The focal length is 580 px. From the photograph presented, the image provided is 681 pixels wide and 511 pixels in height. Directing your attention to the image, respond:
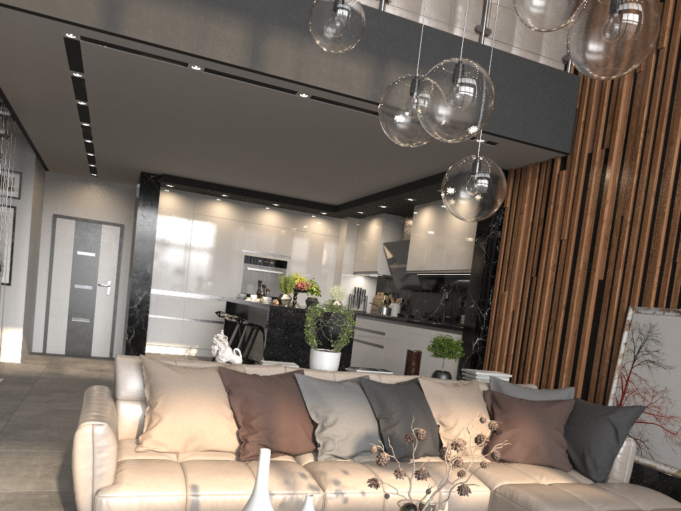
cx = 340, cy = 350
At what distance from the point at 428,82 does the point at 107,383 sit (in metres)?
6.01

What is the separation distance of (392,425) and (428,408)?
320 millimetres

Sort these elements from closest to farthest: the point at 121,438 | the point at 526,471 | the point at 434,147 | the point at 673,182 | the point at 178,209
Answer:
the point at 121,438
the point at 526,471
the point at 673,182
the point at 434,147
the point at 178,209

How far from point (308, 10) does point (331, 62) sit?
1.11 ft

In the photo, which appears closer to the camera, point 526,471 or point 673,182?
point 526,471

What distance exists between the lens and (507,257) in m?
5.31

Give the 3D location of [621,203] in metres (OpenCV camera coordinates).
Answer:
(2.01, -1.05, 4.16)

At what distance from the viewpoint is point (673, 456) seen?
3520 mm

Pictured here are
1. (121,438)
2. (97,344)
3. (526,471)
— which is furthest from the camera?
(97,344)

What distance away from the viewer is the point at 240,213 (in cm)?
844

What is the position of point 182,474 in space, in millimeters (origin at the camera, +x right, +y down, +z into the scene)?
(-724, 570, 2667)

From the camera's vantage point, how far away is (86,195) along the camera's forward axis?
28.4ft

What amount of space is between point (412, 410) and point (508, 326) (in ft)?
6.88

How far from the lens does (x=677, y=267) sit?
12.2 feet

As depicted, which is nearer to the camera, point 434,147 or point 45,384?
point 434,147

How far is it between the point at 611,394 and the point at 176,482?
297 cm

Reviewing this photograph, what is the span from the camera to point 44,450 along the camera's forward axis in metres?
4.01

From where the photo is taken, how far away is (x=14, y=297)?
7.41 meters

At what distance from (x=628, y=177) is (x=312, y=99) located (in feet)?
7.57

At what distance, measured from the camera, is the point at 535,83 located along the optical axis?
4471mm

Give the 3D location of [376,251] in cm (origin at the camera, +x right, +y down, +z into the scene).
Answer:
(51, -138, 813)

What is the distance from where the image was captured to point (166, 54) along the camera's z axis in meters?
3.62

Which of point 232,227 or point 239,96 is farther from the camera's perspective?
point 232,227
